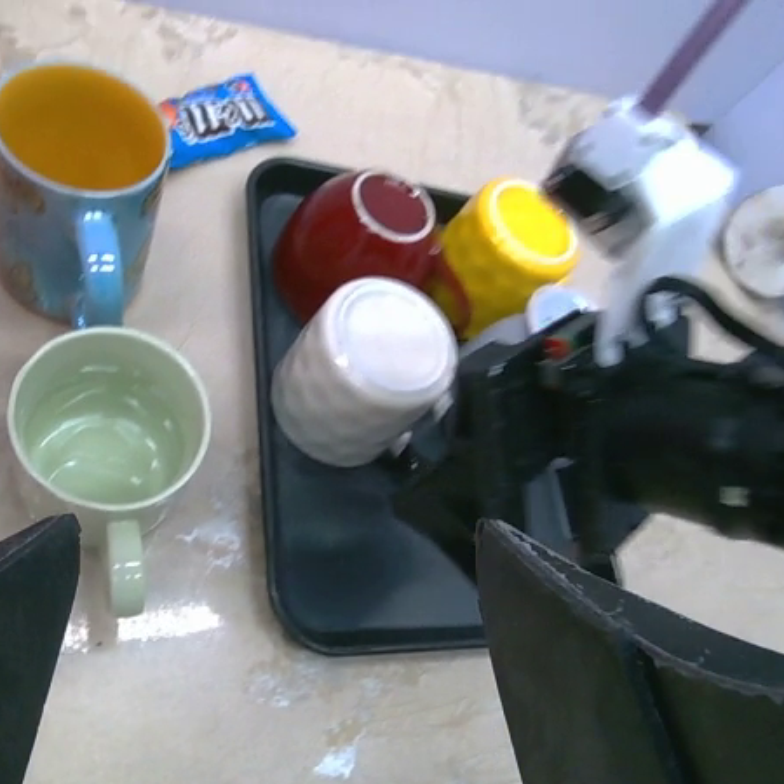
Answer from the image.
**Pretend the robot grabs the pale green ceramic mug at (108, 432) and brings it to the red glazed mug at (358, 236). Does the gripper carry it left or right in the frame?**
right

**Toward the red glazed mug at (358, 236), how far does the black plastic tray at (337, 567) need to go in each camera direction: left/right, up/down, forward/back? (Unit: centimeters)**
1.3 to the right, 19.7 up and 1.2 forward

**Looking at this image, if the gripper moves 9 centimetres forward, will the fingertips stop short of the pale green ceramic mug at (108, 432)? Yes or no?**
Yes.

**As the frame is displayed, does the black plastic tray at (337, 567) sit down or up from the pale green ceramic mug at (108, 432)?**
down

